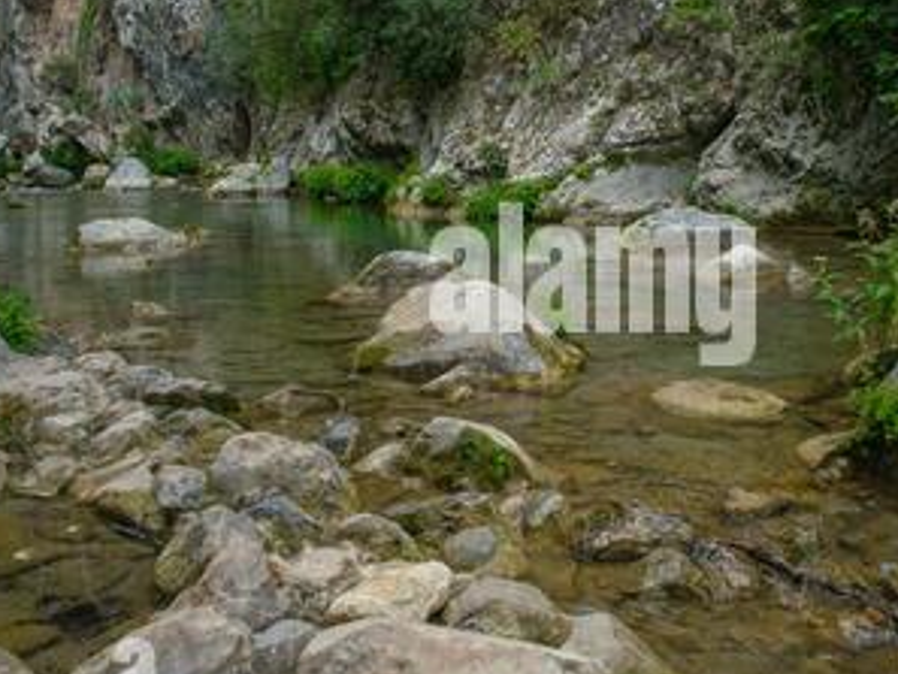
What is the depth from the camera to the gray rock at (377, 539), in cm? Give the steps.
Opposite edges: (341, 519), (421, 557)
Real size across the view ~ 34.8 cm
Size in the image = sqrt((421 - 341)**2 + (557 - 519)**2) = 89 px
Focal length ~ 1080 px
Distance = focal length * real size / size in the image = 1080 * 34.8 / 89 = 422.3 cm
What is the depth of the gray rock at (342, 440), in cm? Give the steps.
Opposite edges: (355, 416), (332, 453)
Real size across the view ~ 23.3 cm
Size in the image = sqrt((355 - 332)**2 + (453 - 416)**2) = 44 px
Distance = focal length * real size / size in the image = 1080 * 23.3 / 44 = 571.9 cm
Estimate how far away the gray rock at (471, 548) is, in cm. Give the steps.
Opposite edges: (442, 548), (498, 548)
Real size across the view ~ 22.2 cm
Size in the image = 498 - 442 = 56 px
Distance = focal length * real size / size in the image = 1080 * 22.2 / 56 = 428.1 cm
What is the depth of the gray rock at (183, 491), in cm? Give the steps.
Opposite edges: (154, 488), (207, 488)
Real size across the view ~ 23.3 cm
Size in the image = 207 - 154 = 53 px
Distance = focal length * real size / size in the image = 1080 * 23.3 / 53 = 474.8 cm
